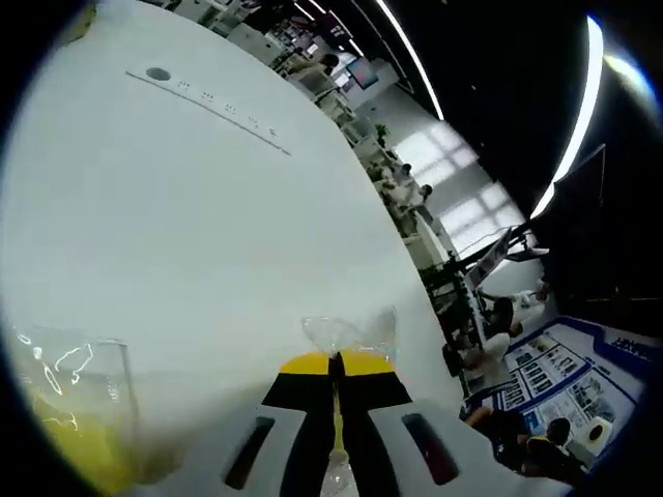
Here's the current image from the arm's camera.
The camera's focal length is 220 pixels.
is the surface at (228, 198) more distant from the lens than the surface at (421, 202)
Yes or no?
no
Does the surface at (301, 316) fall at a range of less than 12 centimetres from the camera? Yes or no?
no
From where this photo was taken, how far away is the surface at (240, 229)? Answer in centimetres.
17.0
Can you tell how far the surface at (227, 401) is from the camera? Answer in centimetres.
9.0
Tell me how far into the scene the surface at (247, 297) sits, measured from the camera. Answer in centimetres.
14.3
Has the surface at (304, 327) got more than 25 centimetres of space between it and the camera? Yes or no?
no
